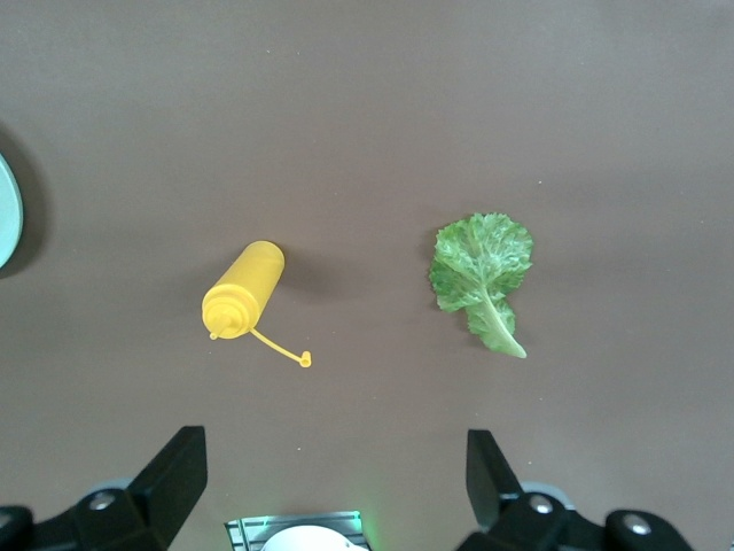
If someone wants to set a spoon beside the lettuce leaf on the side opposite the gripper, which side, left or right, in the camera's view should they use? Return JSON. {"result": "right"}
If a tape measure were stretched from the yellow squeeze bottle seen at (233, 304) to the lettuce leaf, which way would it unroll in the image, right or left? Return JSON. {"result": "right"}
